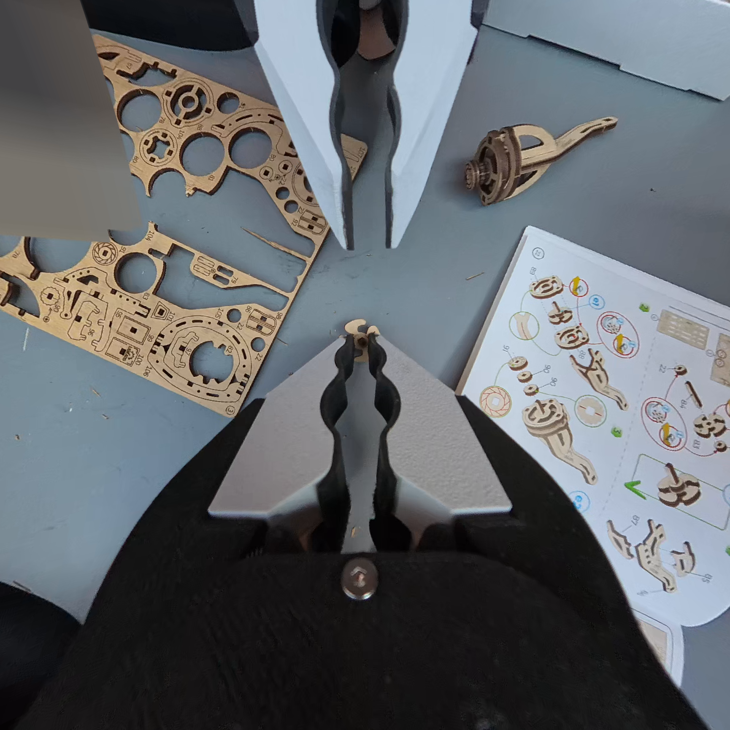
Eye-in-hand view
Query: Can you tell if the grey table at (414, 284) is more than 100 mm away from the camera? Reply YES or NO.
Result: YES.
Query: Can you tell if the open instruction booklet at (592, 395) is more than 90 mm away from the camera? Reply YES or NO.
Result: YES.
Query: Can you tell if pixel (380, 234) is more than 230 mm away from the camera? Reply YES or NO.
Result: NO.
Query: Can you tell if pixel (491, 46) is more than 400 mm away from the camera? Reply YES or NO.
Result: NO.
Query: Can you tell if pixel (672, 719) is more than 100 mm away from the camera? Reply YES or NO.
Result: NO.
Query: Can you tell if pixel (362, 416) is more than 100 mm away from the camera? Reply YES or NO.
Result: YES.
